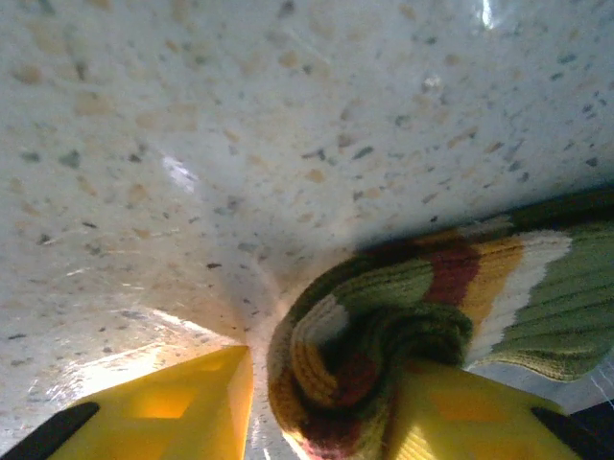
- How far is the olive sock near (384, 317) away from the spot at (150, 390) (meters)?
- 0.048 metres
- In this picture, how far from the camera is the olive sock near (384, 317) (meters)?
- 0.078 metres
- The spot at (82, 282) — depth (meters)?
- 0.060 metres
